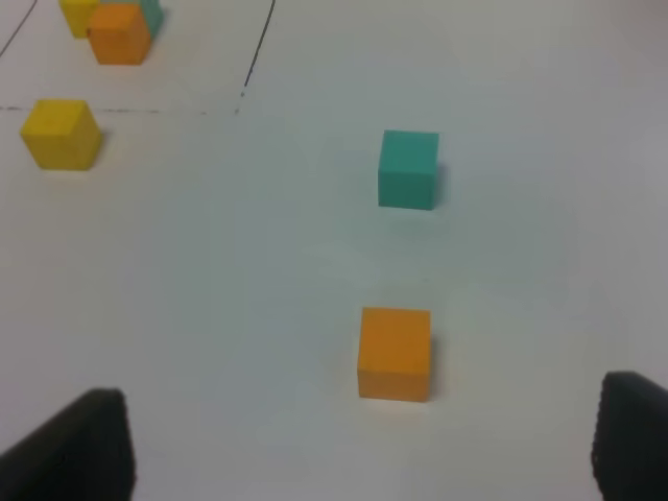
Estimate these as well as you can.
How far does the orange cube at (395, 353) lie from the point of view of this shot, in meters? It's about 0.356 m away.
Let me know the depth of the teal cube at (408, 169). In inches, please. 17.4 in.
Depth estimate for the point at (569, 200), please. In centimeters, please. It's about 46.9 cm away.
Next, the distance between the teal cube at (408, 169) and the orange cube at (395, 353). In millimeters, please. About 143 mm apart.
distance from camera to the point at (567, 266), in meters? Roughly 0.432 m from the viewpoint.
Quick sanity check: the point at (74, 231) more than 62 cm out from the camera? No
